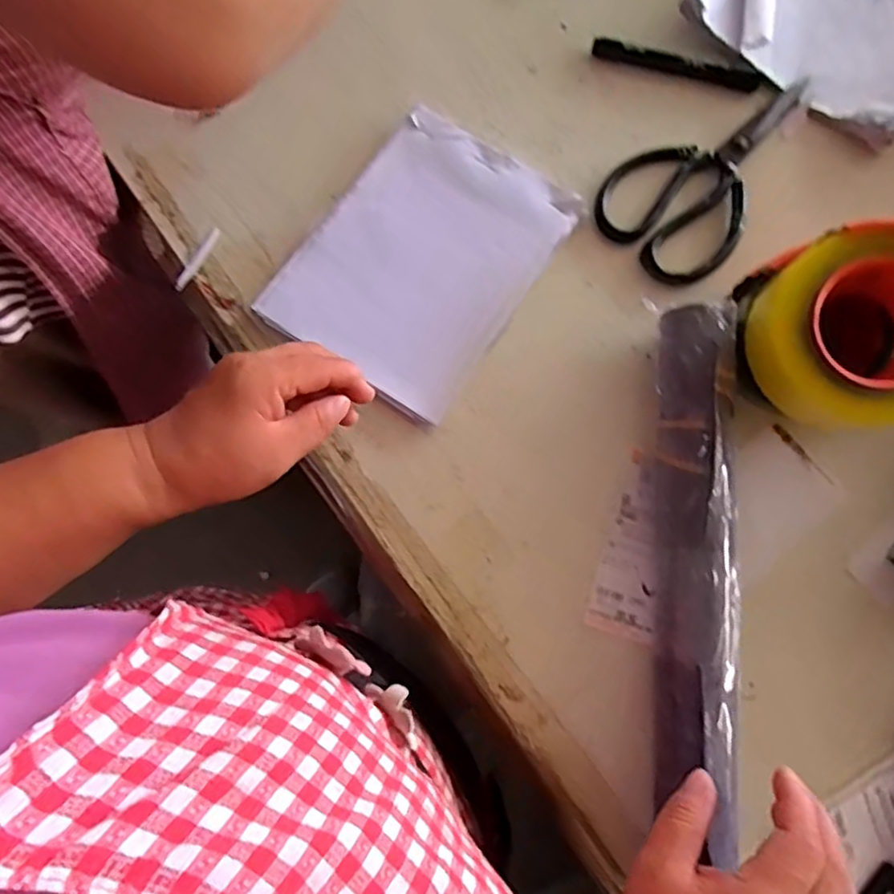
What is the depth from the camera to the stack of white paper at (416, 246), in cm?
48.5
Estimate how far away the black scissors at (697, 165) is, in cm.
50.6
